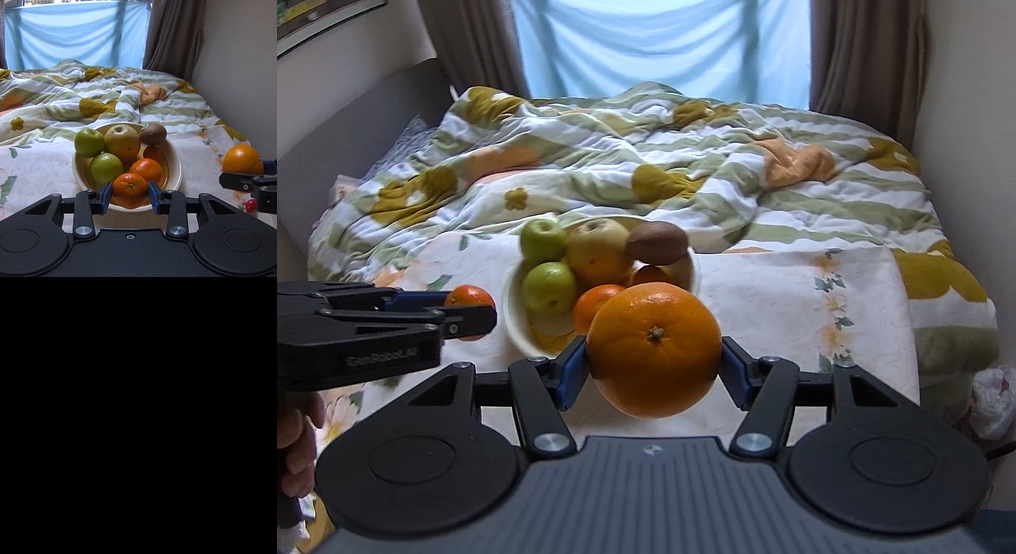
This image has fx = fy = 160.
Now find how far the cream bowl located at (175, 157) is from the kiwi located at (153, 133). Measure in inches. About 2.5 in.
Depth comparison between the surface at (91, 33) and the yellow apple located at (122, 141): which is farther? The surface at (91, 33).
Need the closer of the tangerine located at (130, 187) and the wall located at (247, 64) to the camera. The tangerine.
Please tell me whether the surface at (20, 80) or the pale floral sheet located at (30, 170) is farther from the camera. The surface at (20, 80).
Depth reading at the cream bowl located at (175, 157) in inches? About 11.5 in.
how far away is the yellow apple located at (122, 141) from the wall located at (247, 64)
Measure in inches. About 35.6 in.
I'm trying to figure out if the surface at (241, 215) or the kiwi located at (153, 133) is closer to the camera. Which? The surface at (241, 215).
